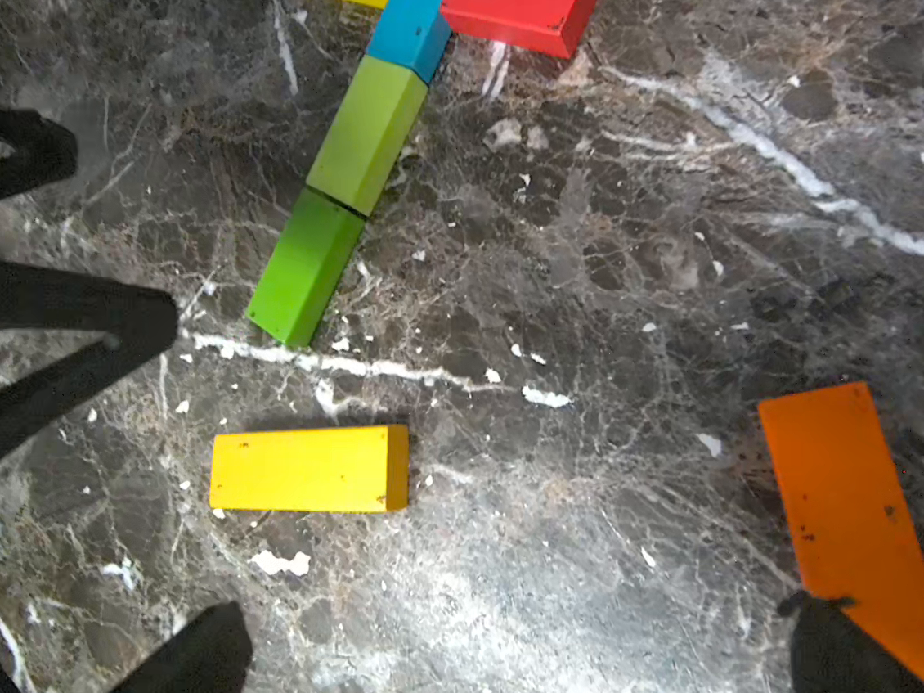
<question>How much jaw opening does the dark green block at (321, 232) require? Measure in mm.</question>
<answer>33 millimeters</answer>
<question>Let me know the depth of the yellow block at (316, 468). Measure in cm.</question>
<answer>21.7 centimeters</answer>
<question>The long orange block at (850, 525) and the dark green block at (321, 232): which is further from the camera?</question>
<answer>the dark green block</answer>
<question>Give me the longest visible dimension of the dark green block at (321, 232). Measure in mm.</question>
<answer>59 millimeters</answer>
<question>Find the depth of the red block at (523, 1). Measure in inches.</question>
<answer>8.6 inches</answer>
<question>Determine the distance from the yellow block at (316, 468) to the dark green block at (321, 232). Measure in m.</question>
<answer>0.092 meters</answer>
